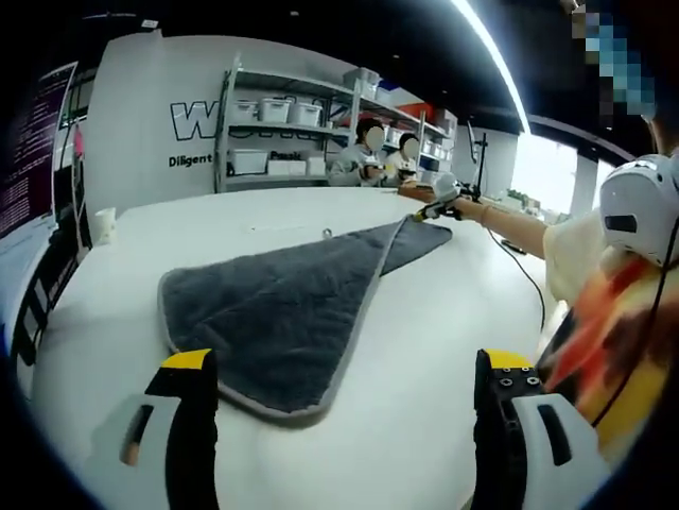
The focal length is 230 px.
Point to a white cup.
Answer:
[104,225]

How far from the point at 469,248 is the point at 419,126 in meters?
3.606

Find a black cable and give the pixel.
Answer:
(542,305)

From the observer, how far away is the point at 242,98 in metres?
1.976

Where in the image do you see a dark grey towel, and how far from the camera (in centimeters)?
(286, 308), 25.5 centimeters

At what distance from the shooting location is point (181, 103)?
1558 mm

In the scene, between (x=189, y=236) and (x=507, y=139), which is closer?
(x=189, y=236)

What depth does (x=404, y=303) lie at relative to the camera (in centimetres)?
31.1

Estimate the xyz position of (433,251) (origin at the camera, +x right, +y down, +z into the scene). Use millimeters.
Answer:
(215, -8, 514)

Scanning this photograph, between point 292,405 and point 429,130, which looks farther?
point 429,130

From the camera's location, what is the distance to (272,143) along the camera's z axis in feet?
8.218

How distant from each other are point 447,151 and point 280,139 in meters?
3.476

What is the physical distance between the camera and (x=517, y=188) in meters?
4.244

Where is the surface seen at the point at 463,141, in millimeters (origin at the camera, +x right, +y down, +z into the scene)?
(3379, -3196, 5167)

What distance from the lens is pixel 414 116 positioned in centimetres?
408.1

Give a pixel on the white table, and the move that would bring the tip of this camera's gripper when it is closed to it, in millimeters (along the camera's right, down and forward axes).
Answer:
(424, 351), offset (94, 58, 102)

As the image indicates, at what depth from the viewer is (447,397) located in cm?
16.6

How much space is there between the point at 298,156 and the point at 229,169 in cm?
105.6

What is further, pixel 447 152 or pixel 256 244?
pixel 447 152

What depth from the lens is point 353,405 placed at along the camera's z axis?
0.530ft

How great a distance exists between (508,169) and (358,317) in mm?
6242

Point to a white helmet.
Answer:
(637, 207)
